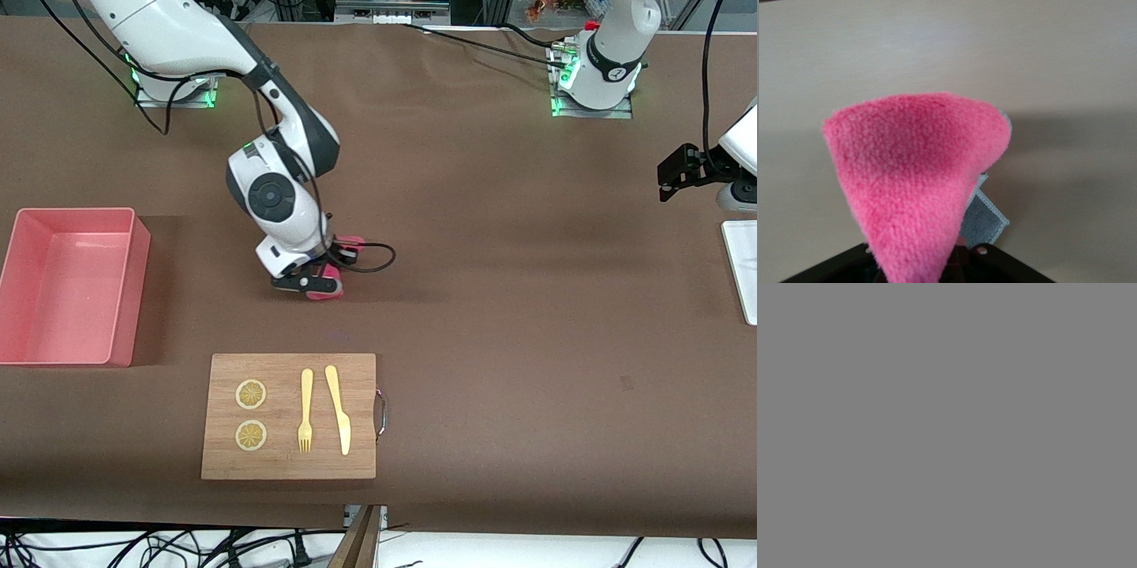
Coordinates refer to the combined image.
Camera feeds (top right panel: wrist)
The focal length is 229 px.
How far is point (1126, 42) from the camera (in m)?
0.159
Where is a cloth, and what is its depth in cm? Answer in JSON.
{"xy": [915, 176], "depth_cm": 8.7}
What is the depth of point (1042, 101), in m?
0.174
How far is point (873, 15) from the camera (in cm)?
17.2
